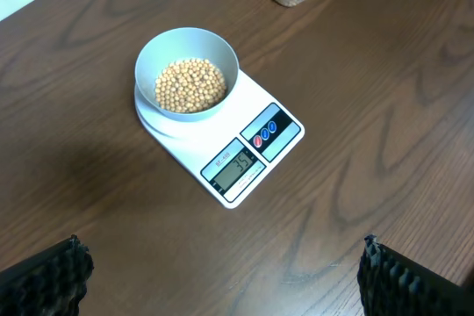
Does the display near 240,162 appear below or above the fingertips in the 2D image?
above
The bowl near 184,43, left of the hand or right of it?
left
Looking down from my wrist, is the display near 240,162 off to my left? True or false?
false
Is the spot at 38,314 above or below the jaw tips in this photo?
below
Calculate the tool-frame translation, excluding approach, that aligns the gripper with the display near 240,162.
0.018 meters right, 0.094 meters down
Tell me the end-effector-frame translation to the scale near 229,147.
0.003 meters right, 0.078 meters down, 0.264 meters forward
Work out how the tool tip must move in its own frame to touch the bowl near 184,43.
0.054 meters left, 0.044 meters up, 0.316 meters forward
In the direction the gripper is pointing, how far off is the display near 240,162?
0.253 meters
